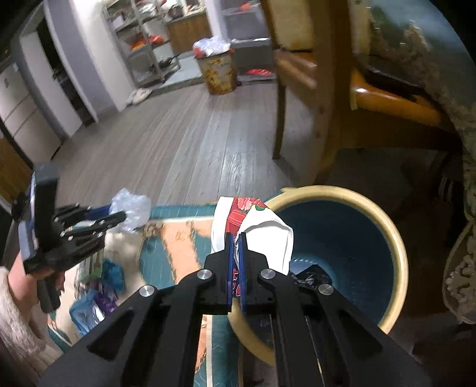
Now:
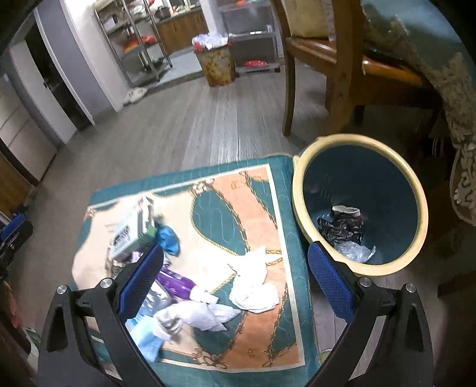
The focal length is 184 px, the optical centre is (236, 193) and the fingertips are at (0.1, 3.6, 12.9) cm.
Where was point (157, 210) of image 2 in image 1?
[113, 244]
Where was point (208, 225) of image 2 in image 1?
[150, 273]
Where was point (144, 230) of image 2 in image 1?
[92, 270]
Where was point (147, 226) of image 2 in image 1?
[94, 267]
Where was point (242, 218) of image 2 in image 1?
[178, 274]
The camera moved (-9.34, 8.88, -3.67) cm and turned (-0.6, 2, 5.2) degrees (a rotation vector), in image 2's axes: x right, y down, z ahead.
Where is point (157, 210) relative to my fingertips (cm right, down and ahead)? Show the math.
In image 1: (113, 244)
Lens distortion: too large to triangulate
Depth by eye ≈ 32.8 cm
Right of the camera ≈ -15.2 cm
Down from the camera ≈ 3.2 cm
Offset = (right, down, depth) − fingertips = (-15.2, 3.2, 32.8) − (0.1, 3.6, 12.9) = (-15.3, -0.4, 19.9) cm
Between the fingers? no
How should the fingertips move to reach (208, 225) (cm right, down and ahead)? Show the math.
In image 1: (150, 273)
Lens distortion: too large to triangulate
Depth by eye ≈ 28.8 cm
Right of the camera ≈ -4.4 cm
Down from the camera ≈ 5.2 cm
Offset = (right, down, depth) − fingertips = (-4.4, 5.2, 28.8) − (0.1, 3.6, 12.9) = (-4.5, 1.6, 15.9) cm
Between the fingers? no
